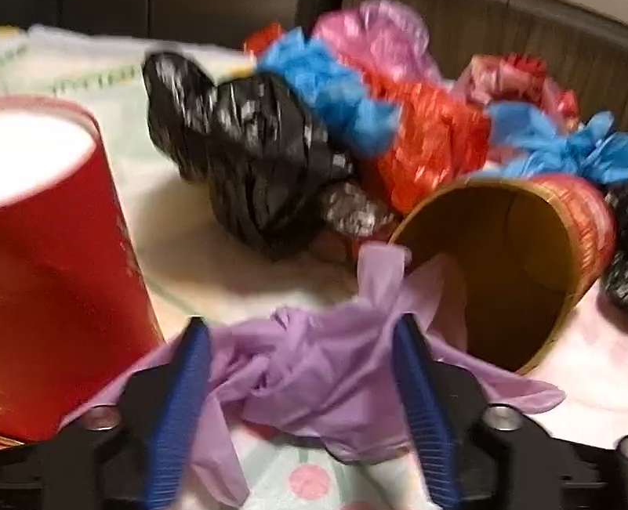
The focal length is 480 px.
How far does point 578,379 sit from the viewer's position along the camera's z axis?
0.547ft

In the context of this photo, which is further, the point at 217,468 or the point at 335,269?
the point at 335,269

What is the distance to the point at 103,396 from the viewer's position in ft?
0.354

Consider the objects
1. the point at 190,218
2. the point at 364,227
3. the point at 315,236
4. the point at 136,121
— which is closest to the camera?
the point at 364,227

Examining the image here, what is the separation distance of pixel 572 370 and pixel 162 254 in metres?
0.175

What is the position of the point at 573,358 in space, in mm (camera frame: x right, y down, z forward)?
(108, 45, 175)

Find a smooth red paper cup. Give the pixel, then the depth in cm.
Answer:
[18, 262], 8.1 cm

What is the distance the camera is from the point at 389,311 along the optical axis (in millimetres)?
133

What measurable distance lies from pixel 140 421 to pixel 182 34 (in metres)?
0.974

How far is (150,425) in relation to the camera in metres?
0.078

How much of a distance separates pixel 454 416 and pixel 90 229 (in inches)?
3.23

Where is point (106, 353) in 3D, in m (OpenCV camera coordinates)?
(-0.052, 0.026, 0.110)

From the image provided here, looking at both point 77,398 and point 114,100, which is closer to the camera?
point 77,398

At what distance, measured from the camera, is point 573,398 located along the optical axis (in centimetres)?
16.0

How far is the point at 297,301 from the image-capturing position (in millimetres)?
184

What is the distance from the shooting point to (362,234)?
6.58 inches

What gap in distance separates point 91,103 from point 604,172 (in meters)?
0.320

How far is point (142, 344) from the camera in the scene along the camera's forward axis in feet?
0.403
